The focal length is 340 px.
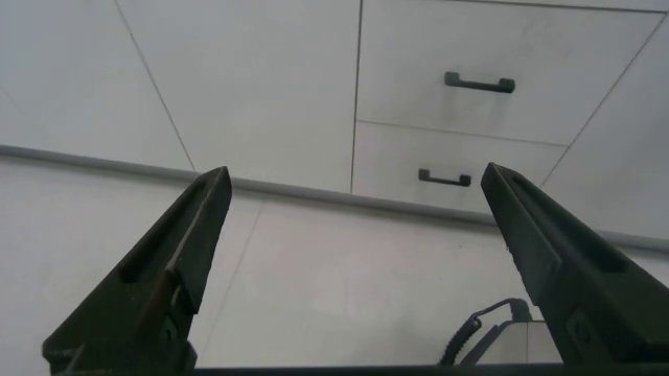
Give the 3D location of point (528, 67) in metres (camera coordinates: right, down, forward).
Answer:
(0.289, -0.186, 0.493)

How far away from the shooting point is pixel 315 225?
861mm

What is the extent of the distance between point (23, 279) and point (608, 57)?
1.20m

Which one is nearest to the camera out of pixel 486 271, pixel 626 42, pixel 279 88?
pixel 626 42

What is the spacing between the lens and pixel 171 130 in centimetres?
74.5

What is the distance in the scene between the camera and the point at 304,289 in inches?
29.85

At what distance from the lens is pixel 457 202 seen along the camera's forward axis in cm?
75.6

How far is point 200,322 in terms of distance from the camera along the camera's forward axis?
721 mm

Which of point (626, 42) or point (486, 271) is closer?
point (626, 42)

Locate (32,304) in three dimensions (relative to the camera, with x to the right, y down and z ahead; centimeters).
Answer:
(-65.9, 24.4, 74.4)

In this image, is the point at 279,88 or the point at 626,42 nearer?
the point at 626,42

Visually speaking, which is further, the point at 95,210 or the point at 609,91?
the point at 95,210

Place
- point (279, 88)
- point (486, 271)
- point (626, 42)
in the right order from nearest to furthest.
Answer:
point (626, 42), point (279, 88), point (486, 271)

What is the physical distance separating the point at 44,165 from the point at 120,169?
236 millimetres

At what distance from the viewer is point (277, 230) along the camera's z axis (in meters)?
0.85

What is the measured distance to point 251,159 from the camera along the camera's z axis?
0.77m

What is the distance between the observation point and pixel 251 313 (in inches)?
28.37

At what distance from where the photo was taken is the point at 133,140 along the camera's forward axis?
0.80 m

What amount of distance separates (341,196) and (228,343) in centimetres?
42.3

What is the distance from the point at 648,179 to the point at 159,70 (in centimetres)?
92.7

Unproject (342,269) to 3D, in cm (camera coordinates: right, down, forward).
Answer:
(2.4, 17.6, 78.8)

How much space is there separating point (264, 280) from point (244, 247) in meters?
0.10

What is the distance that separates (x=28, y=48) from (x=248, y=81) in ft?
1.43
